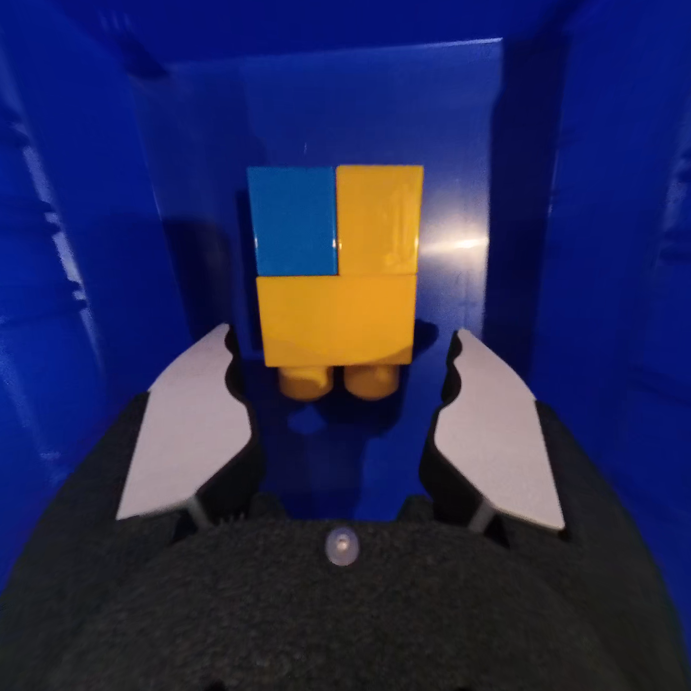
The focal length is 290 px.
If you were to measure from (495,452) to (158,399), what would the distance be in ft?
0.298

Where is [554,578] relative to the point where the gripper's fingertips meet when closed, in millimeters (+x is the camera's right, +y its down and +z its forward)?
(37, 50, -94)

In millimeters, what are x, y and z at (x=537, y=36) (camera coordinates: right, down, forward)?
(78, -126, 118)

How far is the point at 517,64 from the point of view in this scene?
0.398 ft

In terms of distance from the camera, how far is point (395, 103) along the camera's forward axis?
4.88 inches

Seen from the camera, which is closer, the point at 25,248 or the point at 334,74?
the point at 25,248

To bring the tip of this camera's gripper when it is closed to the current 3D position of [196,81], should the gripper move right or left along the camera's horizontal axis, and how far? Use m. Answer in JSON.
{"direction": "left", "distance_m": 0.061}

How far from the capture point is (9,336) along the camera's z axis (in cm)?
7.6

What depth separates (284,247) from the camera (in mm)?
108

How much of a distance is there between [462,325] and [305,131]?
0.119 m

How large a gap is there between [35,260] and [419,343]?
15.1cm

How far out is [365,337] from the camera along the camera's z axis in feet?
0.395

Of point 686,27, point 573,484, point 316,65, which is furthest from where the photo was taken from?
point 316,65

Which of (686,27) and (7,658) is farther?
(686,27)

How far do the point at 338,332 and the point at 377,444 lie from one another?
0.295 feet

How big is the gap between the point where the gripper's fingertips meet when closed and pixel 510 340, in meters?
0.092

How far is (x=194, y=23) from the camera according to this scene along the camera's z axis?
0.328ft

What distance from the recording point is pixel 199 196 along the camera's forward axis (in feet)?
0.434

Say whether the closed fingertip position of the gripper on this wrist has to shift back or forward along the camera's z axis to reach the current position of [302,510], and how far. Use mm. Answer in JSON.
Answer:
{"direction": "forward", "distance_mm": 46}

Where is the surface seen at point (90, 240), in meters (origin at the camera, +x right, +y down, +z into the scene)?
(-0.087, -0.036, 0.099)

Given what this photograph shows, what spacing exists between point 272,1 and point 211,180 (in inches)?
2.53

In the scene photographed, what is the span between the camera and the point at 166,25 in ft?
0.326

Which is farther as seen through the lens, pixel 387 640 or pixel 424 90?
pixel 424 90

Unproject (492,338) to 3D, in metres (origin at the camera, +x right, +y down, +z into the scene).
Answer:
(0.080, -0.004, 0.158)

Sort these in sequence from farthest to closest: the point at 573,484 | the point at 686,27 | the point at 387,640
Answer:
the point at 686,27 → the point at 573,484 → the point at 387,640

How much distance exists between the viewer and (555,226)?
136 mm

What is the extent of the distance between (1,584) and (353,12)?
0.201 m
